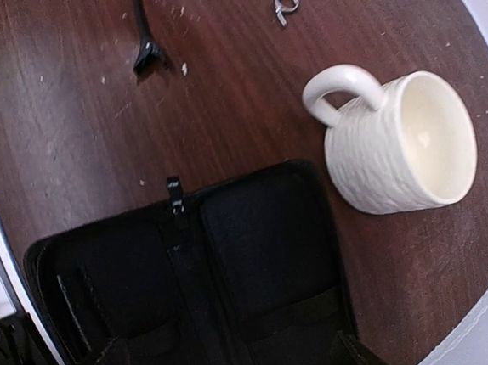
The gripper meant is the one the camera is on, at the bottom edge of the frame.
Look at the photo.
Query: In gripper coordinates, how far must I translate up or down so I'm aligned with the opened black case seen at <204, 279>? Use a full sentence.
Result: The TCP, moving up or down in the gripper's own frame to center on the opened black case seen at <204, 279>, needs to go 0.038 m down.
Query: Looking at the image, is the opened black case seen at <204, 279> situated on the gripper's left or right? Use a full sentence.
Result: For alignment with the opened black case seen at <204, 279>, the direction of travel is left.
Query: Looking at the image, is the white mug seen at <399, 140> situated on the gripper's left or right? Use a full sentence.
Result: For alignment with the white mug seen at <399, 140>, the direction of travel is right.
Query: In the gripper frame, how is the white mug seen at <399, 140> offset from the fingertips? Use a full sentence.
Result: The hand-frame displacement from the fingertips to the white mug seen at <399, 140> is 0.100 m right, 0.062 m up and 0.085 m forward.
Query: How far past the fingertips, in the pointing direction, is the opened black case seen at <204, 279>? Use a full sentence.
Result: Ignoring sideways offset, the opened black case seen at <204, 279> is ahead of the fingertips along the tool axis by 0.091 m.
